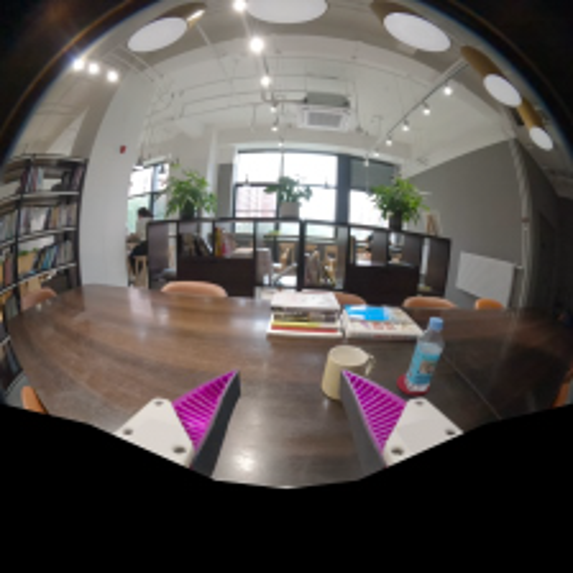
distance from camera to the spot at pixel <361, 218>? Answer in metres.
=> 6.010 m.
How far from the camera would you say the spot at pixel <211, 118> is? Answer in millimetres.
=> 4304 mm.
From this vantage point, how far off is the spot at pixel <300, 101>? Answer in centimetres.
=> 257.9 cm.
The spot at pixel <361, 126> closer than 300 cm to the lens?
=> No.
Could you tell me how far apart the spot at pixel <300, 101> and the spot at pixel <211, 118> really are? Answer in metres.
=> 3.125 m.
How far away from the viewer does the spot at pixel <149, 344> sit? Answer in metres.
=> 0.563 m.
